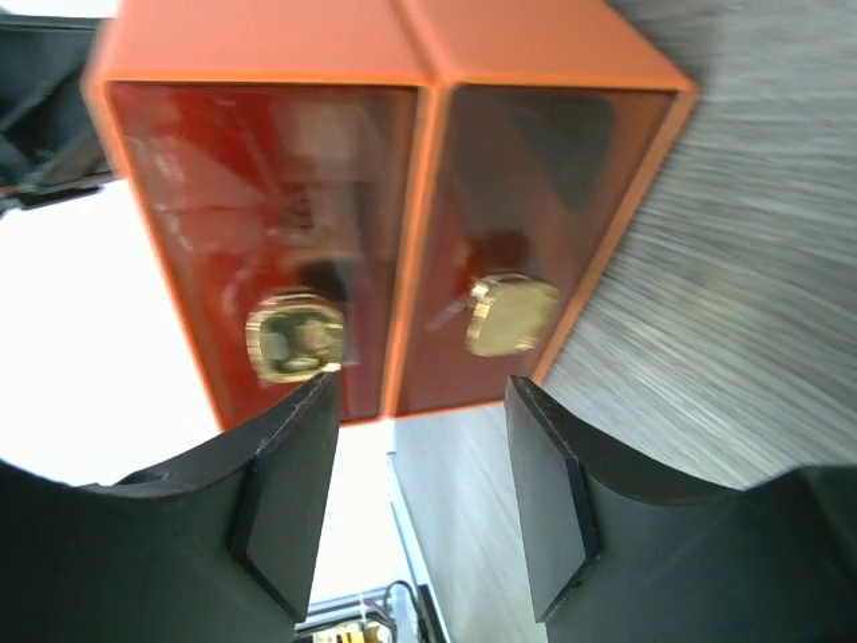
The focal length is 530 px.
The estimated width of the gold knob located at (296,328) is 3 cm.
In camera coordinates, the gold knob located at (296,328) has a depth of 16 cm.
